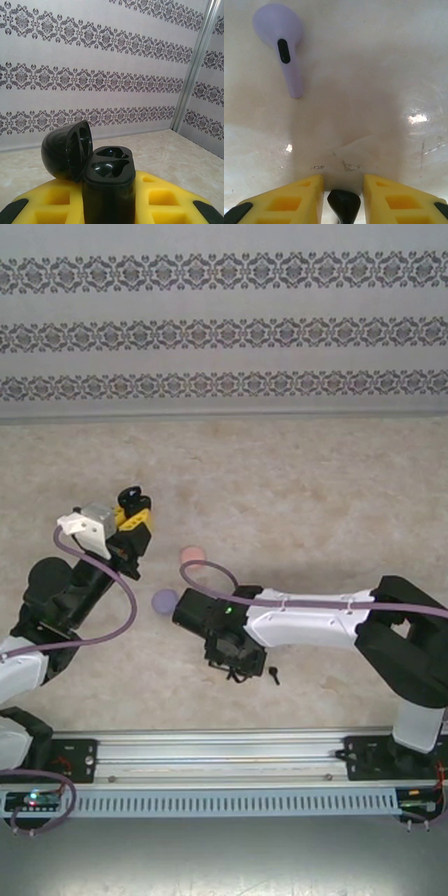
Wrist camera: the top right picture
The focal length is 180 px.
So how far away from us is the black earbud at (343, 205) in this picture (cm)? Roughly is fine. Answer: 9 centimetres
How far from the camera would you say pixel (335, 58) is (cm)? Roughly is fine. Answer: 7 centimetres
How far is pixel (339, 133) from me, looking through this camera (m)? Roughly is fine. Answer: 0.08 metres
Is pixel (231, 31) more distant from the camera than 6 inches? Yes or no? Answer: No
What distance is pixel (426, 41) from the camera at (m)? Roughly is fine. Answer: 0.07 metres
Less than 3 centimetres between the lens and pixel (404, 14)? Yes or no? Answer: No
